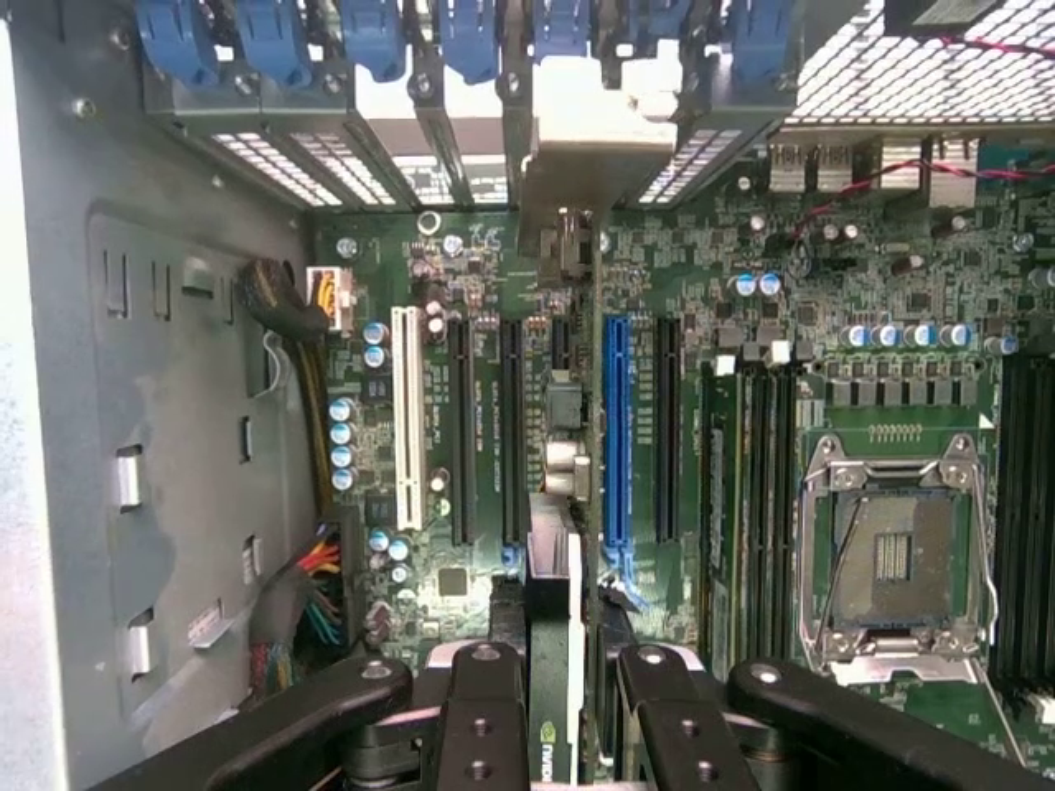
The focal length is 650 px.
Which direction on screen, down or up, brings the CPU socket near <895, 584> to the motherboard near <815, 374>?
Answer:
Up.
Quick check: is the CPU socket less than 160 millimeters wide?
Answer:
Yes.
